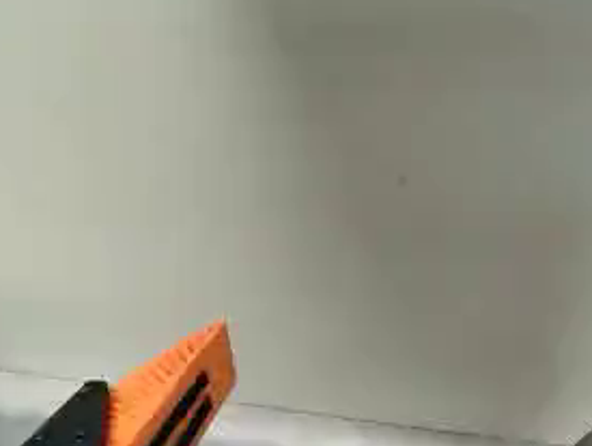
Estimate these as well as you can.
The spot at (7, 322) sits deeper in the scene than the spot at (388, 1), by 25.1 cm.
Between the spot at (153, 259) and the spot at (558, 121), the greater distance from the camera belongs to the spot at (153, 259).
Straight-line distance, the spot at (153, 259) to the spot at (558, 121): 29.0 cm.
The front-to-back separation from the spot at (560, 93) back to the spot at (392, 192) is 6.5 cm.
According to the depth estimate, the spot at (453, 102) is 25.9 cm from the camera.
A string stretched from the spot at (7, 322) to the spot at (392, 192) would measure 36.4 cm.
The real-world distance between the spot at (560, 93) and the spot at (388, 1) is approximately 9.8 cm.
